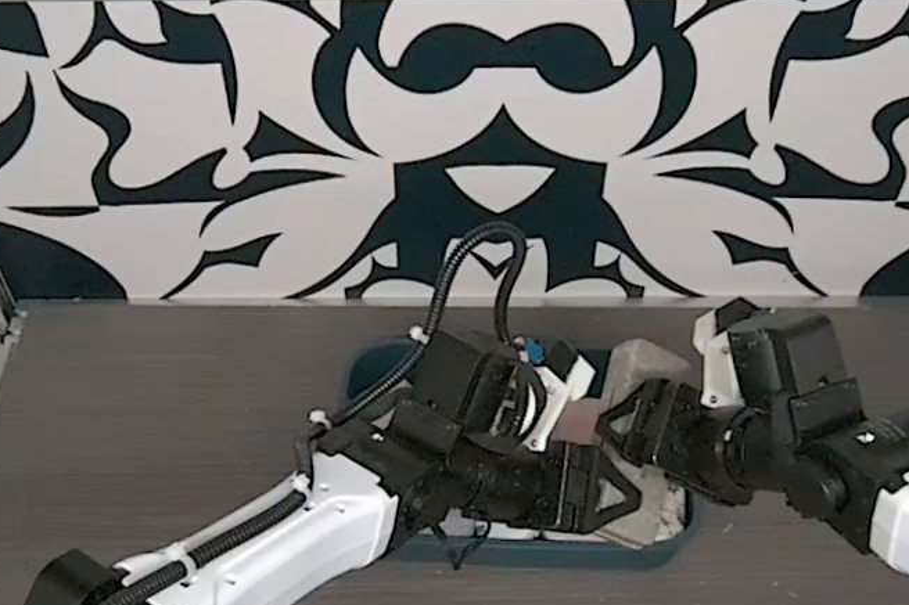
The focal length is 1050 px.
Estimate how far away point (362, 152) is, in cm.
111.9
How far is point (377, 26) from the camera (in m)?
1.01
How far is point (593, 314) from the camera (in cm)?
124.7
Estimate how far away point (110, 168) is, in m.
1.13
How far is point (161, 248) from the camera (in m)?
1.21
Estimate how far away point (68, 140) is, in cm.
109.3
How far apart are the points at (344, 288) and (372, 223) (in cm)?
10.9
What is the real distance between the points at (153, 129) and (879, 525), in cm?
82.7
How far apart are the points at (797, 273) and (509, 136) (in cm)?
40.0
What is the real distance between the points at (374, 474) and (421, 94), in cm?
55.7
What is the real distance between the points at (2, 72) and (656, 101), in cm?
65.3
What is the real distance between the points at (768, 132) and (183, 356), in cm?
70.4
